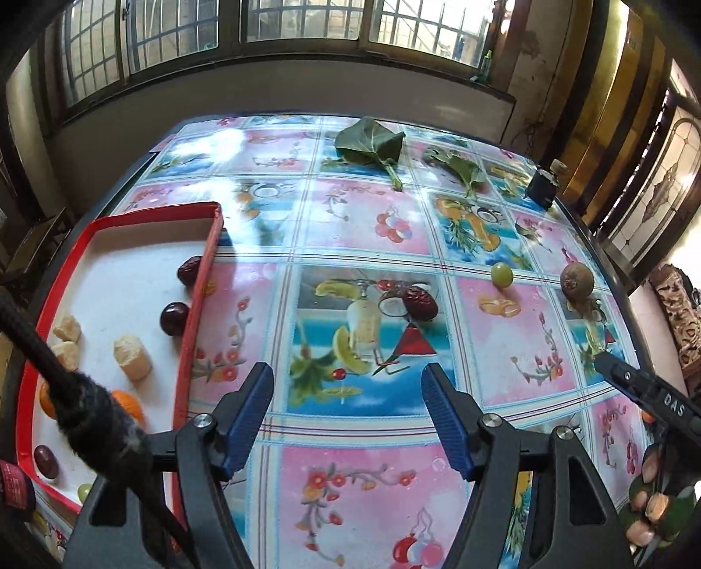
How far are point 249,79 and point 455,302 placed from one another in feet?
4.039

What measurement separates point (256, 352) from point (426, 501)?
0.159 meters

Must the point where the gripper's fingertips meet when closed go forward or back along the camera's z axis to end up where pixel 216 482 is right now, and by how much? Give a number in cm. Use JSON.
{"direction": "back", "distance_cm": 7.9}

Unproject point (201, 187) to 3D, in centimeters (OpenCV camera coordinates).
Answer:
(-19.4, -14.5, 30.0)

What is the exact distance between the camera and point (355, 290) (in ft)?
0.740

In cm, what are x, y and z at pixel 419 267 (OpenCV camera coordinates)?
(6.8, -2.7, 24.9)

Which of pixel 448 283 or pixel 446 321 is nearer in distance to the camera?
pixel 446 321

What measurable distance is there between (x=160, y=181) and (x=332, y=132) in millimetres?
291

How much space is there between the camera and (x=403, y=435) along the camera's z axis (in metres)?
0.161

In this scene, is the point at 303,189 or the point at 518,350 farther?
the point at 303,189

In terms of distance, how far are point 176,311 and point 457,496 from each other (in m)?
0.239

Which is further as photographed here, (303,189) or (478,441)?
(303,189)

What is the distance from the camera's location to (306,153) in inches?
14.34

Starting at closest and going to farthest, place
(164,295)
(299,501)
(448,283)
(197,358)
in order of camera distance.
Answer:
(299,501)
(197,358)
(164,295)
(448,283)

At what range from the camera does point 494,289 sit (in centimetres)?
24.4

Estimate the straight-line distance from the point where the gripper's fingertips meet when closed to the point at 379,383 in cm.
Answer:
6.2

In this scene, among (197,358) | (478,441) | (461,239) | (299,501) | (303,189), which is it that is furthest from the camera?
(303,189)

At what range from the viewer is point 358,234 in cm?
26.6

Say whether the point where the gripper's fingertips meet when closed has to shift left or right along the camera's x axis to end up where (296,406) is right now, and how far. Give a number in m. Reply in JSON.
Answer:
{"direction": "left", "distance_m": 0.034}

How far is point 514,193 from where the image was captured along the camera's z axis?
0.385m

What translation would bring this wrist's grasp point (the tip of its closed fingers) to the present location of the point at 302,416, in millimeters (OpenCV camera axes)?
(-29, 45, 33)

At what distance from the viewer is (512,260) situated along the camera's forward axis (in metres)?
0.276

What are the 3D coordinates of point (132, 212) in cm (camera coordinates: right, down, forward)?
(-24.0, -9.4, 22.0)

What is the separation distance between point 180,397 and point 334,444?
0.334ft

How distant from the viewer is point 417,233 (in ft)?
0.912

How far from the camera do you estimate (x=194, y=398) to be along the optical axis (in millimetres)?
158

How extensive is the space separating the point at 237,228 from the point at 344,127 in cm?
29.3
